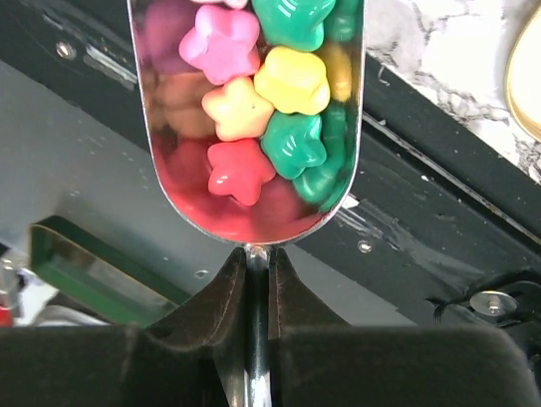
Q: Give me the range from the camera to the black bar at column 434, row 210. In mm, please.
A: ~245 mm
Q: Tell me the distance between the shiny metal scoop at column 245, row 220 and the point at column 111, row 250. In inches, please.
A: ~14.4 in
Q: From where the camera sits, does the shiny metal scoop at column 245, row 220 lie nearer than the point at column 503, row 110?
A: yes
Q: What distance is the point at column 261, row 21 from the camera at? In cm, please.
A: ~10.7 cm
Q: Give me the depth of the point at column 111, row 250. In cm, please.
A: ~44.3 cm
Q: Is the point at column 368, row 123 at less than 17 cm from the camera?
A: no
